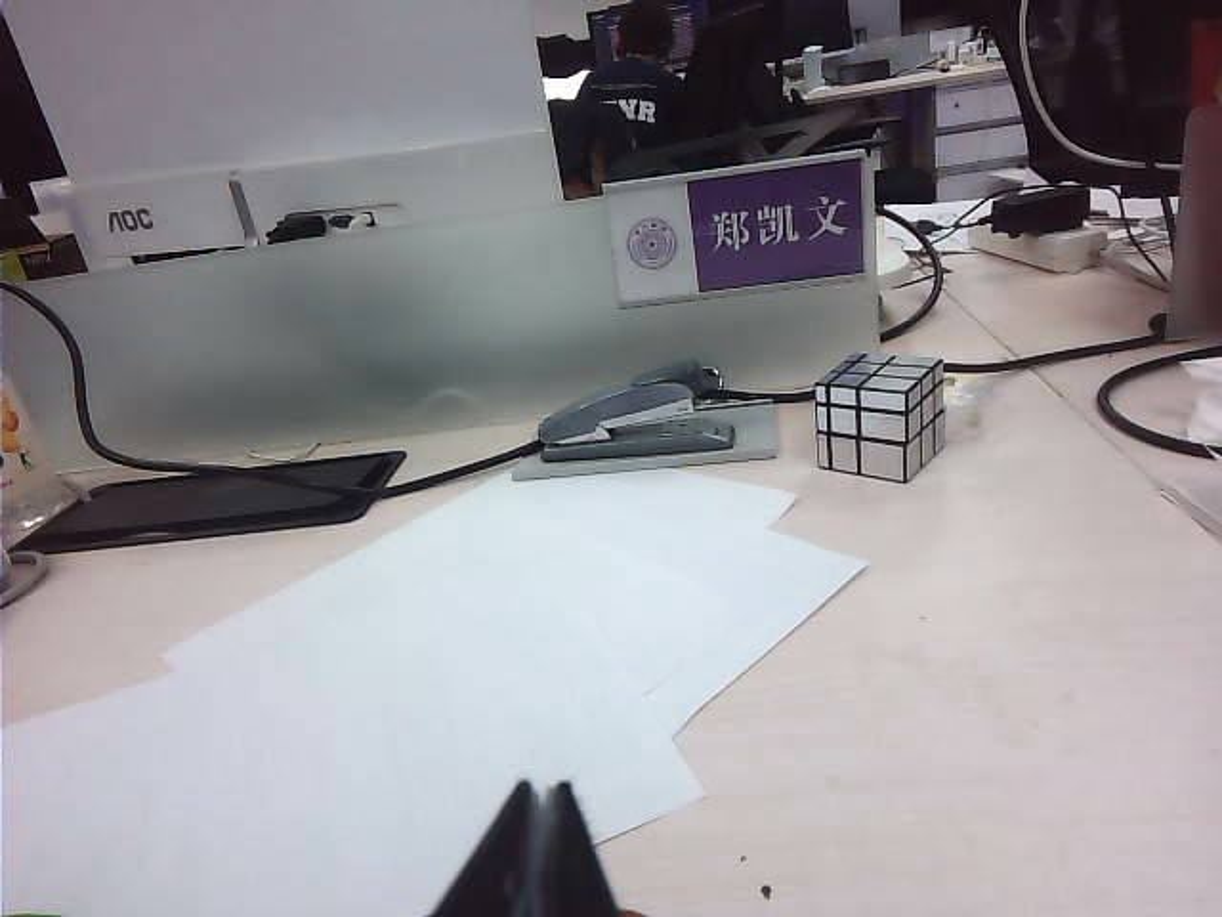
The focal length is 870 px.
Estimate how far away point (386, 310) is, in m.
0.68
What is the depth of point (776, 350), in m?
0.67
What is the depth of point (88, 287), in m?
0.68
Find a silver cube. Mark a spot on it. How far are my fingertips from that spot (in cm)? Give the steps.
Where the fingertips would meet: at (540, 794), depth ≈ 9.6 cm
Silver cube: at (881, 413), depth ≈ 50.5 cm
Forward = object depth − fingertip depth = 50.5 − 9.6 = 40.9 cm
Right of the fingertips ≈ 15.9 cm
Down from the fingertips ≈ -6.2 cm
Straight-line distance = √(forward² + right² + down²) = √(40.9² + 15.9² + (-6.2)²) = 44.3 cm
